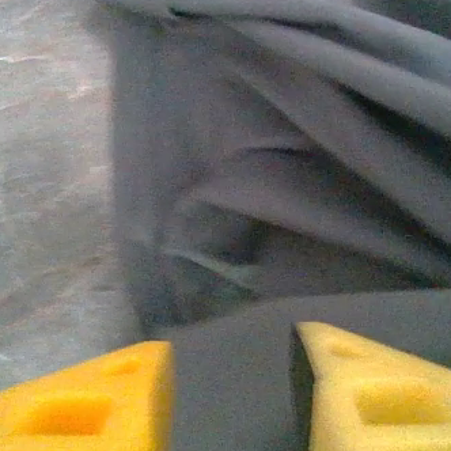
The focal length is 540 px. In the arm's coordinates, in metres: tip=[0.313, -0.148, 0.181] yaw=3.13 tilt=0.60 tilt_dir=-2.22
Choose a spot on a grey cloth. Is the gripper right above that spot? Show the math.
Grey cloth: pixel (362, 105)
Going straight down, the gripper lands at: (99, 238)
Gap right in the image ≈ 0.104 m
Gap up in the image ≈ 0.059 m
Image right, in the arm's axes = (cos(yaw), sin(yaw)) = (cos(3.13), sin(3.13)) = (-1.000, 0.012)
Image up, in the arm's axes = (-sin(yaw), cos(yaw)) = (-0.012, -1.000)
Move = gap right · image right + gap up · image up = 0.104 · (-1.000, 0.012) + 0.059 · (-0.012, -1.000) = (-0.105, -0.058) m
Goal = tip + move = (0.313, -0.148) + (-0.105, -0.058) = (0.208, -0.206) m
Distance to move = √((-0.105)² + (-0.058)²) = 0.120 m
Lined up (within 0.02 m)? 0.120 ≥ 0.02, so no
